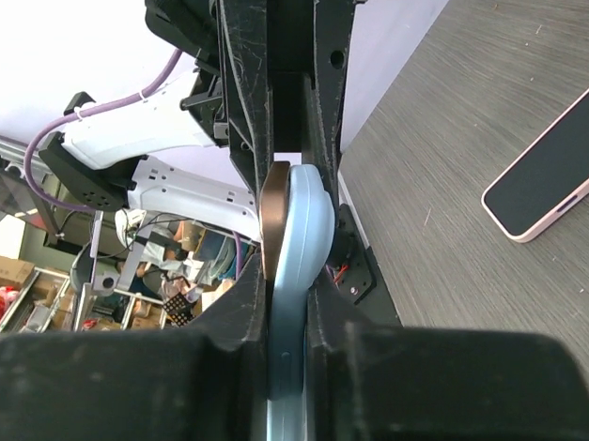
**Question:** Tell me the distance between the camera and the blue phone case at pixel (305, 239). [inches] Roughly is fine.
**Answer:** approximately 4 in

**Question:** distance from camera to the pink-cased phone at pixel (543, 188)? [inches] Roughly is fine.
**Answer:** approximately 13 in

**Question:** the depth at the surface at (275, 193)? [inches] Roughly is fine.
**Answer:** approximately 4 in

**Question:** Taking the surface at (202, 22) as the reference, how far behind it is the surface at (141, 159) in depth? [inches] Roughly is fine.
**Answer:** approximately 9 in

**Question:** Give me the depth of the surface at (147, 161). [inches] Roughly is fine.
**Answer:** approximately 19 in

**Question:** Need depth of the surface at (59, 17) from the camera. [inches] Roughly is fine.
**Answer:** approximately 24 in

**Question:** Is the surface at (552, 276) less than 30 in out from the lens? Reply YES or NO.
**Answer:** YES

**Question:** The pink-cased phone at pixel (543, 188) from the blue phone case at pixel (305, 239), distance? [inches] Roughly is fine.
**Answer:** approximately 12 in

